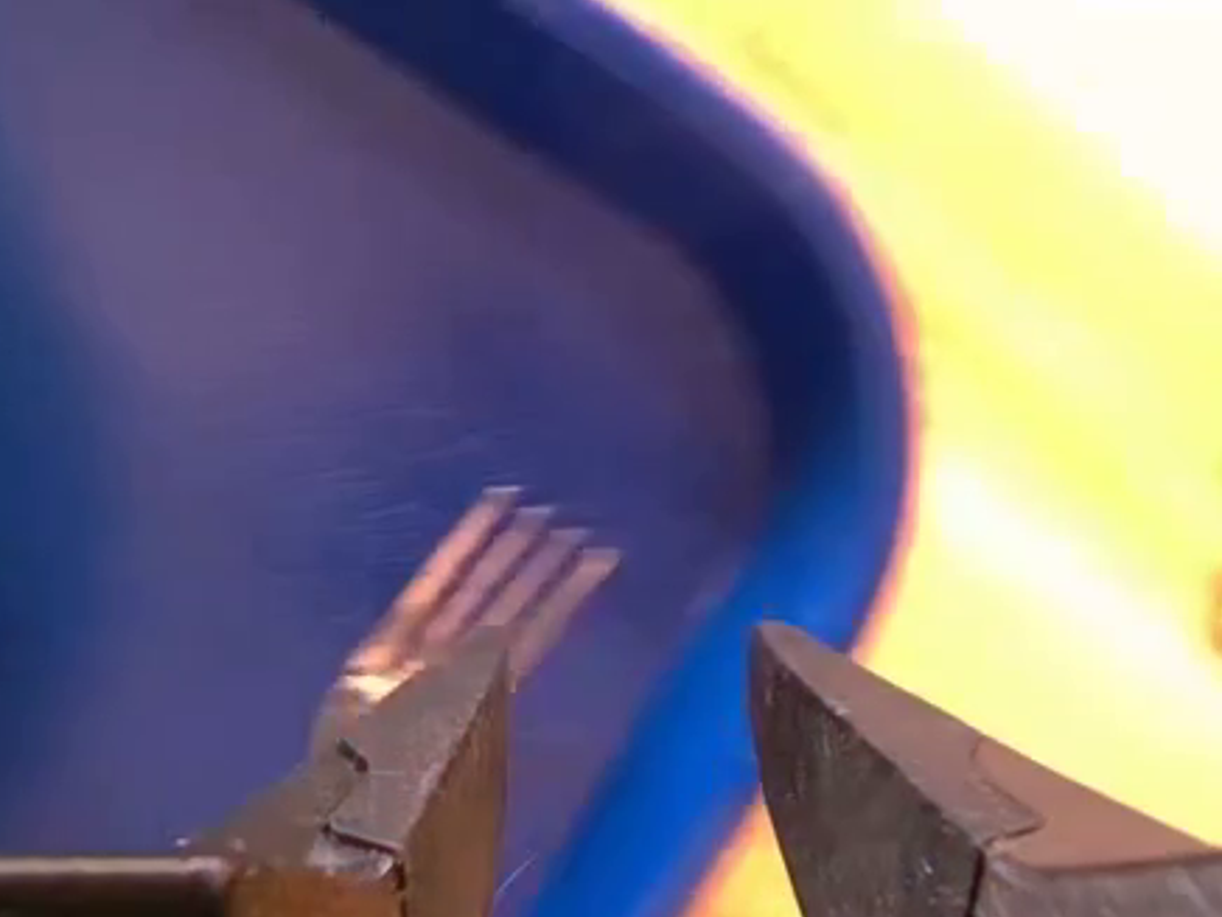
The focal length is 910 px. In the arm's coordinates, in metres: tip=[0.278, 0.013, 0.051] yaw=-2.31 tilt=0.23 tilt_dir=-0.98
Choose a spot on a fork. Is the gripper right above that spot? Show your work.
Fork: at (511, 576)
Spot straight below the gripper: (591, 557)
Offset right in the image ≈ -0.015 m
Offset up in the image ≈ -0.003 m
Image right, in the arm's axes = (cos(yaw), sin(yaw)) = (cos(-2.31), sin(-2.31)) = (-0.674, -0.739)
Image up, in the arm's axes = (-sin(yaw), cos(yaw)) = (0.739, -0.674)
Move = offset right × image right + offset up × image up = -0.015 × (-0.674, -0.739) + (-0.003) × (0.739, -0.674) = (0.008, 0.013) m
New position = tip + move = (0.278, 0.013) + (0.008, 0.013) = (0.286, 0.026) m
Length of the move = √(0.008² + 0.013²) = 0.015 m
Lined up (within 0.02 m)? 0.015 < 0.02, so yes
